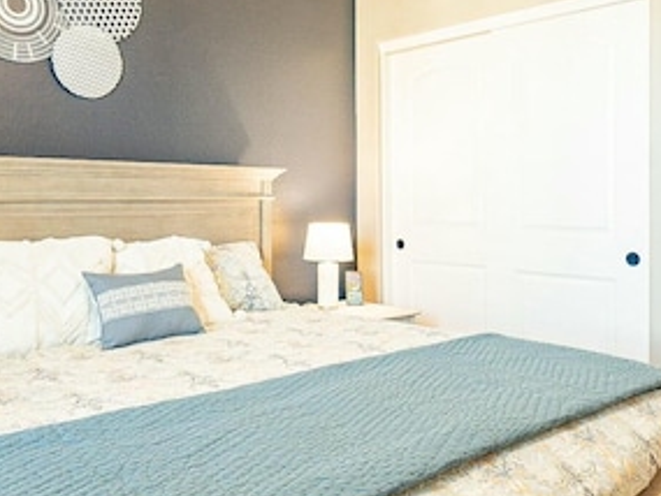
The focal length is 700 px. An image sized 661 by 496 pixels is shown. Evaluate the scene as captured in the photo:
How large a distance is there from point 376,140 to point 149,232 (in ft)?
5.11

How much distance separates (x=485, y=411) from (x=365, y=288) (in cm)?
268

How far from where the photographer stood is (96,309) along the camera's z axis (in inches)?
93.5

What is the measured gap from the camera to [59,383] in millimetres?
1827

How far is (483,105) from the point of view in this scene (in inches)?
140

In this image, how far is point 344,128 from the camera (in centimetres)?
413

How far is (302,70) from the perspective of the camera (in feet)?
12.7

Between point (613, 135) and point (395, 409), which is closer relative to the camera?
point (395, 409)

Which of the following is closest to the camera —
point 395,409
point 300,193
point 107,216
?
point 395,409

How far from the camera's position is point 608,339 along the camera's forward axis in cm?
314

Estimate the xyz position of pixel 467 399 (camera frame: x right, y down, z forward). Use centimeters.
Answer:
(31, 34, 162)

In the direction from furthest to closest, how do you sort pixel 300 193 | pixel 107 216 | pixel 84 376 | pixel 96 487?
1. pixel 300 193
2. pixel 107 216
3. pixel 84 376
4. pixel 96 487

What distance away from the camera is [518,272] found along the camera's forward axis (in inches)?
137

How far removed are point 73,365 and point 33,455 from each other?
0.81 meters

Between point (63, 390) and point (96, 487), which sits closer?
point (96, 487)

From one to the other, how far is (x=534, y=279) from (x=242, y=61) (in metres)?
1.84

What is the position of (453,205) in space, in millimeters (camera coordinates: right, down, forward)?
(658, -238, 3733)

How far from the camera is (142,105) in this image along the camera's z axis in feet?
10.4

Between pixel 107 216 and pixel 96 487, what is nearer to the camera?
pixel 96 487

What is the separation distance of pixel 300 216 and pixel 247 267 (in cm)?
86

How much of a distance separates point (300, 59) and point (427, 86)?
729 mm

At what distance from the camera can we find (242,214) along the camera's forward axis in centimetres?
351

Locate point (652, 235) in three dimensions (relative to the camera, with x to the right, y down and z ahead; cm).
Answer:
(135, -6, 295)
